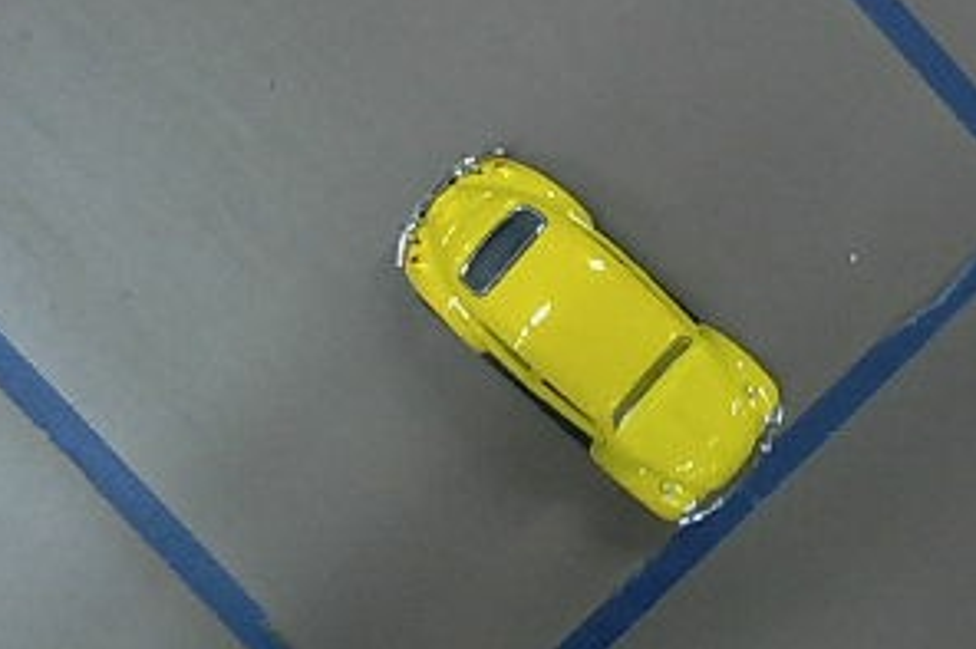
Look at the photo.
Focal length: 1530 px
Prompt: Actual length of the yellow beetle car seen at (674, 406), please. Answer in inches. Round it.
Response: The overall length of the yellow beetle car seen at (674, 406) works out to 4 inches.

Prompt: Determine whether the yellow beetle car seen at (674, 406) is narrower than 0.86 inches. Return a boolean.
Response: false

